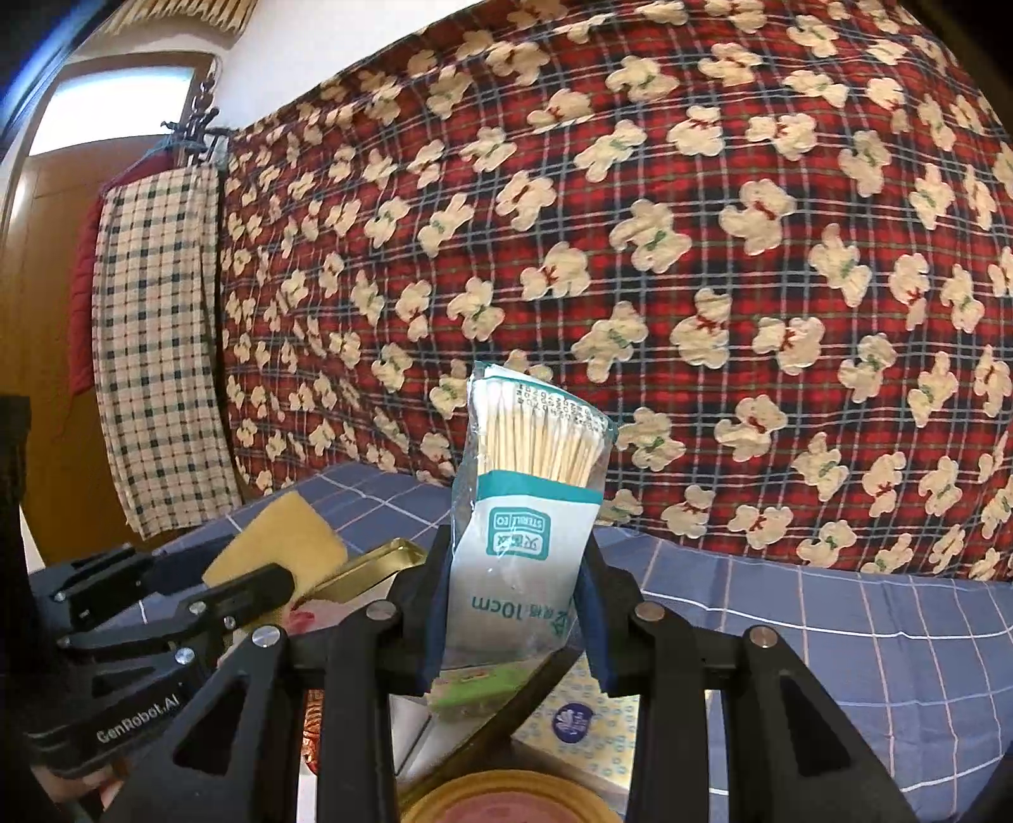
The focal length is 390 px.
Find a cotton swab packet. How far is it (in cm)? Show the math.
Position in the image: (529, 484)
Edge pixels: (454, 514), (589, 533)
Apparent span = sqrt((589 - 454)^2 + (533 - 514)^2) = 136 px
Actual span: about 4.0 cm
Depth = focal length * actual span / apparent span = 390 * 4.0 / 136 = 11.5 cm
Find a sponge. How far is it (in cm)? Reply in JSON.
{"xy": [290, 535], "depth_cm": 14.1}
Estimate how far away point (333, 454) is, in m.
0.720
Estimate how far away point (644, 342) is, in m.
0.355
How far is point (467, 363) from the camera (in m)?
0.456
